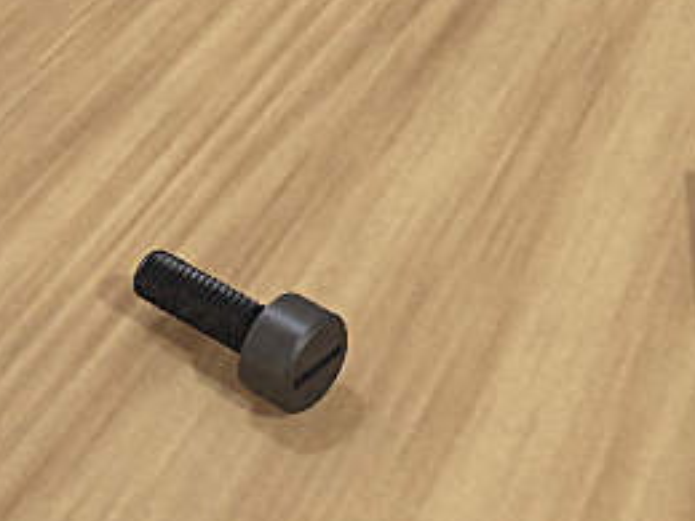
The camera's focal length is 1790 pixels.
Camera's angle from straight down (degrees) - 53 deg
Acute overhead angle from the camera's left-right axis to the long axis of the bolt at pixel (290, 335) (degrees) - 37 deg
